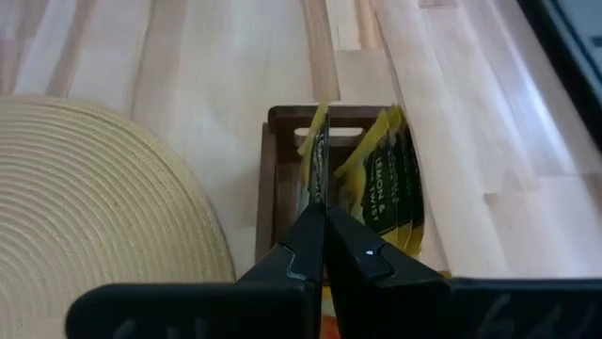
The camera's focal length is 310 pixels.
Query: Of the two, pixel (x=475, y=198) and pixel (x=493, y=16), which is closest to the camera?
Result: pixel (x=475, y=198)
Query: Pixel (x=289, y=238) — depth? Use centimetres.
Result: 7.7
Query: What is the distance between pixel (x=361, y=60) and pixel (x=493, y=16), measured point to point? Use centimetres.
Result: 14.1
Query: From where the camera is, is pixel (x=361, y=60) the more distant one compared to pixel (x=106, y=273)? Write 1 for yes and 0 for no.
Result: 1
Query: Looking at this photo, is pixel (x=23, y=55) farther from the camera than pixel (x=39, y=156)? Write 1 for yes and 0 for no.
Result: 1
